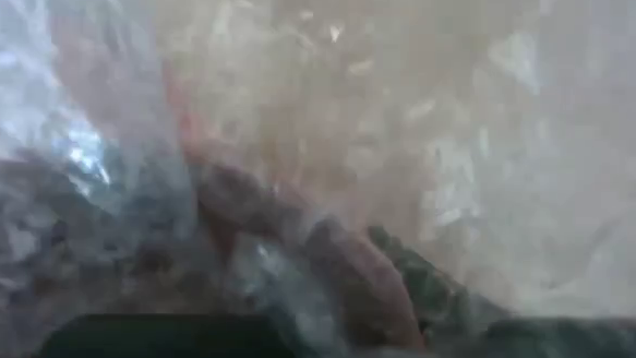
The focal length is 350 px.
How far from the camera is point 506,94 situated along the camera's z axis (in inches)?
5.45

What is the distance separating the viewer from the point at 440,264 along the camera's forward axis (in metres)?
0.137

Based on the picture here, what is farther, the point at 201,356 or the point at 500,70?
the point at 500,70

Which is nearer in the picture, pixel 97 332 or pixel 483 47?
pixel 97 332

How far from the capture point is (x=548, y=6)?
13.8 cm

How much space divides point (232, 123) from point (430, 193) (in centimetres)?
8.3

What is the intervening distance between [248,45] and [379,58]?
0.053 meters

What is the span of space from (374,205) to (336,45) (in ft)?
0.217

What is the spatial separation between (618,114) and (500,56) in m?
0.049

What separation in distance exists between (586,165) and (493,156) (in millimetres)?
35

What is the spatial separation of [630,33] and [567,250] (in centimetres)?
8.6

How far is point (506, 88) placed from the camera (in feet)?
0.454

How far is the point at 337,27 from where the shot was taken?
0.143m

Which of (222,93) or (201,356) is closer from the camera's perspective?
(201,356)

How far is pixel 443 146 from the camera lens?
0.140 m

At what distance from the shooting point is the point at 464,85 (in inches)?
5.50

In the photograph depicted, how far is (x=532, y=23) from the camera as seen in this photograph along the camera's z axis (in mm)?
138

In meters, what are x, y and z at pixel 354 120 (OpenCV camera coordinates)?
(0.014, -0.023, 0.141)

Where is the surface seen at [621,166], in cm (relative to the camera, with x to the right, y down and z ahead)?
(11.6, -0.5, 13.5)

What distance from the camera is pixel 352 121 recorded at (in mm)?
141

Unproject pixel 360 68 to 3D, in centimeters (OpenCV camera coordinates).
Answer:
(1.7, -4.5, 14.2)
